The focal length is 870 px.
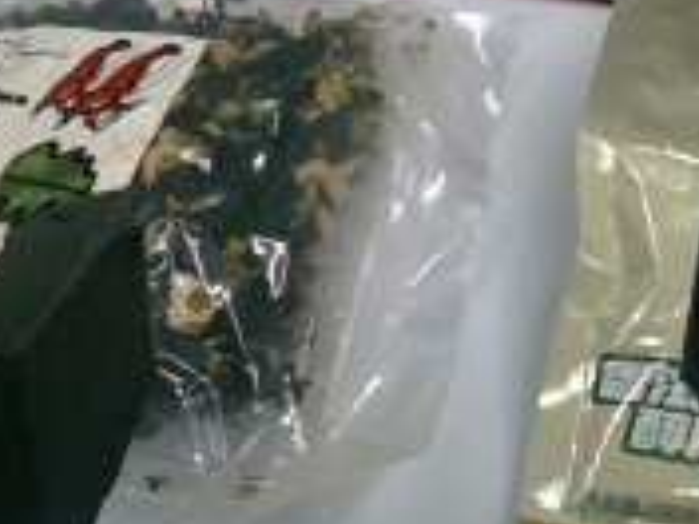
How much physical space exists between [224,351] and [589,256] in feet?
0.299

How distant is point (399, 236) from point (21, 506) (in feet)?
0.507

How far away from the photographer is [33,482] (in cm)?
7.6

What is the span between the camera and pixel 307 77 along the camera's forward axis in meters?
0.245

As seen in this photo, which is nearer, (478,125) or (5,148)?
(5,148)

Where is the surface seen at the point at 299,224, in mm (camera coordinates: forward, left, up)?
(211, 12, 9)

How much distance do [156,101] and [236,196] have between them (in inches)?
1.56

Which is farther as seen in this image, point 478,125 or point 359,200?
point 478,125

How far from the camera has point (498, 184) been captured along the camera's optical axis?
242 mm

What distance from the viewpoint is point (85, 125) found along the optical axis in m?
0.222

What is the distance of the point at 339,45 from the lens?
0.845ft

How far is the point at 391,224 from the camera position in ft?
0.734

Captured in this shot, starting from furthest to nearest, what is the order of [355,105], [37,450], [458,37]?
[458,37] > [355,105] > [37,450]

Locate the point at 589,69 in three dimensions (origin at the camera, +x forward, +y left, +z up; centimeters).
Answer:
(27.3, -7.6, 6.1)

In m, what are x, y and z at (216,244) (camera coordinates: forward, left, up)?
(0.199, 0.030, 0.004)

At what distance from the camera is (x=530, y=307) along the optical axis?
215mm

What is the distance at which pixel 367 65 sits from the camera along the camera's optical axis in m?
0.254

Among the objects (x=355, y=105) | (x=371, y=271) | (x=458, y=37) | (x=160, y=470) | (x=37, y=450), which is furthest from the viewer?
(x=458, y=37)

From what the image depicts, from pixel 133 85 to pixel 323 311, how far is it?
3.38 inches

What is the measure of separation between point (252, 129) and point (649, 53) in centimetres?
10.2

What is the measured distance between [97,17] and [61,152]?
0.069 m

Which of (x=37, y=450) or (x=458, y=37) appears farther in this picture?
(x=458, y=37)

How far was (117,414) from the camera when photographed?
9.6cm
